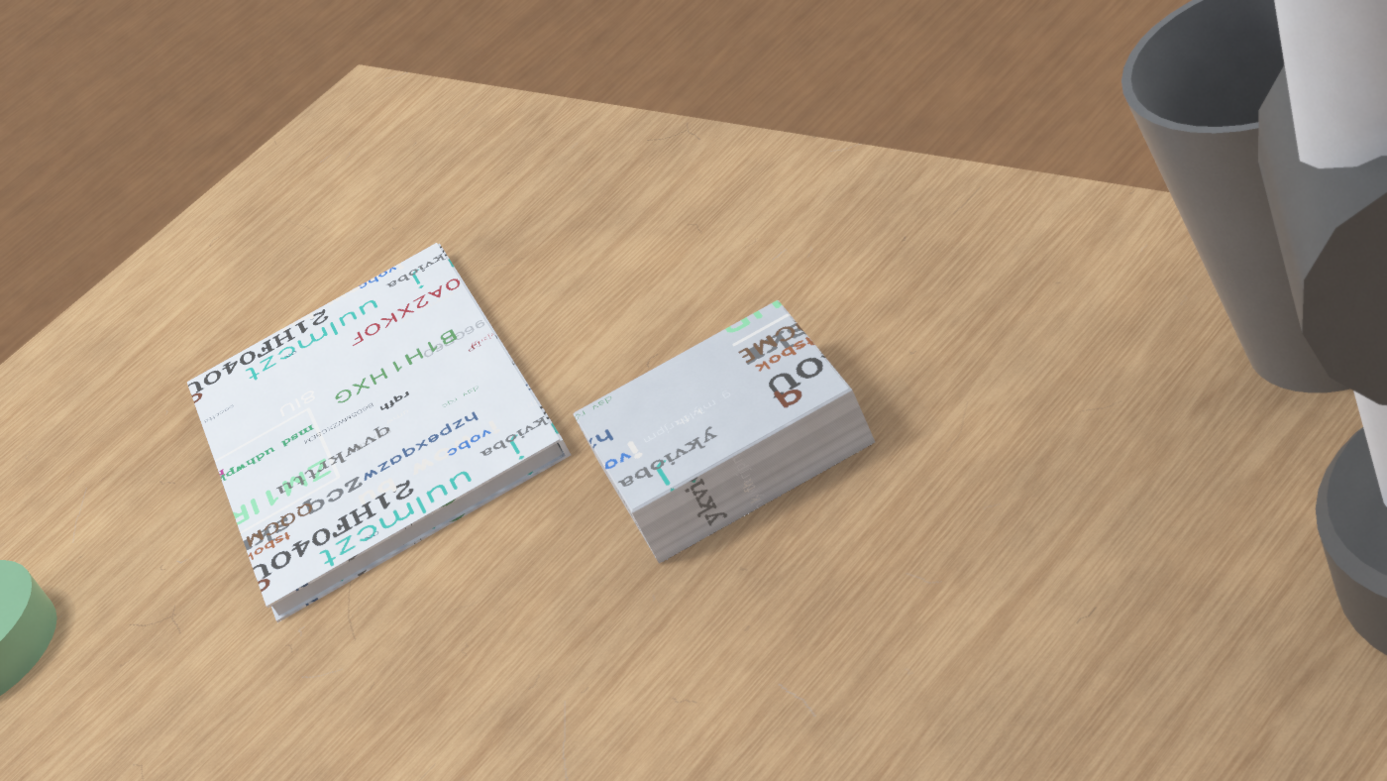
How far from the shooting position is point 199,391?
98.0cm

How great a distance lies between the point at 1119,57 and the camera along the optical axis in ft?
8.31

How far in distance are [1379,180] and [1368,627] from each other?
0.16m

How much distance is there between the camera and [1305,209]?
0.55 metres

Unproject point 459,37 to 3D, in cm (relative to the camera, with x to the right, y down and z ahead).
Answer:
(-33.6, -50.6, 323.5)

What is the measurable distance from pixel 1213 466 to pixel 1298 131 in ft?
0.62

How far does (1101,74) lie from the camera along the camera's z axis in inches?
99.26

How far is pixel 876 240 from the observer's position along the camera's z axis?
889 mm

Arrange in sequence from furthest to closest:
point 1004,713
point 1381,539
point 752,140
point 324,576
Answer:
point 752,140 → point 324,576 → point 1004,713 → point 1381,539

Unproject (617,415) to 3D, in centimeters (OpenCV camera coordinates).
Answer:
(-2.7, 0.9, 81.7)

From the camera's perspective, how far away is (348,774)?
763 millimetres

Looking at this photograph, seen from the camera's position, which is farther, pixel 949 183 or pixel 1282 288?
pixel 949 183

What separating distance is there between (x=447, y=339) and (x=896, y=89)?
179.3cm

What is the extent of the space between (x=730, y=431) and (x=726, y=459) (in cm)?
1.4

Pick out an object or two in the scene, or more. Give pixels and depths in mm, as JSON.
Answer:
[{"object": "book", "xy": [369, 429], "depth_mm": 906}]

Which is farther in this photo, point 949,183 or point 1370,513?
point 949,183

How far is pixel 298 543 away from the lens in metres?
0.86

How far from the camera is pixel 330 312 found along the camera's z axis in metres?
0.99
